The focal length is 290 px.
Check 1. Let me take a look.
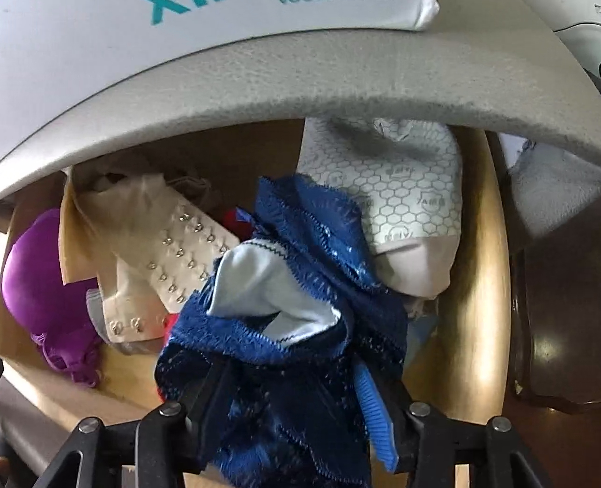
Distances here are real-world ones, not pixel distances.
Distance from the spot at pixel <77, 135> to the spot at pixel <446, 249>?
around 0.154 m
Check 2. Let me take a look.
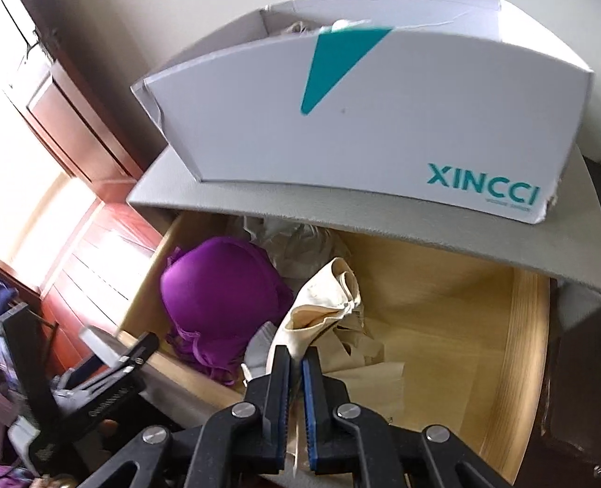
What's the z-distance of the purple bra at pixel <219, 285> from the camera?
around 0.301 m
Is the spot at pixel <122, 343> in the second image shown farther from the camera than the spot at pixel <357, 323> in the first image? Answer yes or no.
yes
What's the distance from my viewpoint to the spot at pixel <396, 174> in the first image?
around 0.112 m
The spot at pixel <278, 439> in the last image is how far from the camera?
around 0.066 m
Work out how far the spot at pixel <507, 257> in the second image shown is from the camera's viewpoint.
around 0.160 m
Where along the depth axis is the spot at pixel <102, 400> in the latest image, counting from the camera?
around 0.165 m
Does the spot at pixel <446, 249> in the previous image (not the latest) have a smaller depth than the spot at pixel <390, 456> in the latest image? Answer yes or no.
no
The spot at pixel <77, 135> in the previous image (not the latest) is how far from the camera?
around 0.083 m
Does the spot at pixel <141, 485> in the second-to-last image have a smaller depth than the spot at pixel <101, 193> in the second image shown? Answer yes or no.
yes
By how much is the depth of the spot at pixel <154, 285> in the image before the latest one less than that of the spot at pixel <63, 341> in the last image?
0.879 m
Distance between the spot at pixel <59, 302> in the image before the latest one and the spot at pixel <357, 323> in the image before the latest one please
around 0.225 m
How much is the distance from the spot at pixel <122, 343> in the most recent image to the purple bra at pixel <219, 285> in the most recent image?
around 0.147 m
